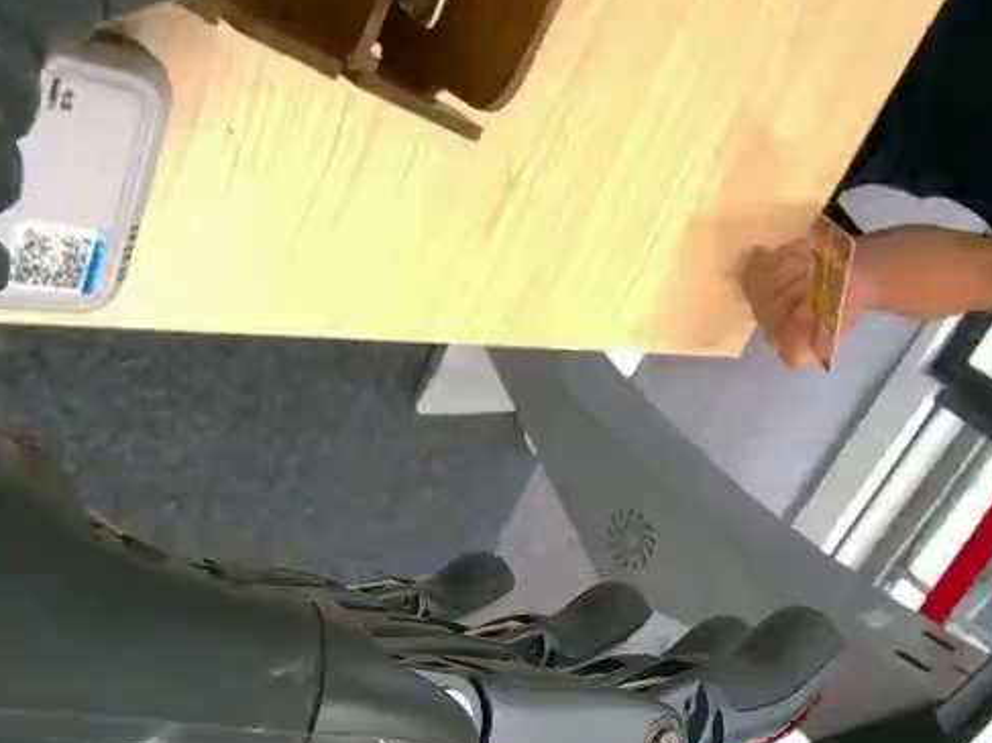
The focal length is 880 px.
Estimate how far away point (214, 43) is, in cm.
28.6
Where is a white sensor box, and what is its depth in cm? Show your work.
Location: (70, 176)
Edges: (39, 311), (114, 42)
Apparent span = √((114 − 39)² + (311 − 42)²) = 279 px
Actual span ≈ 8.4 cm
Depth = focal length × actual span / apparent span = 880 × 8.4 / 279 = 26.5 cm
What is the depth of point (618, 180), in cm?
46.4
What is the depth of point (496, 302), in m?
0.453
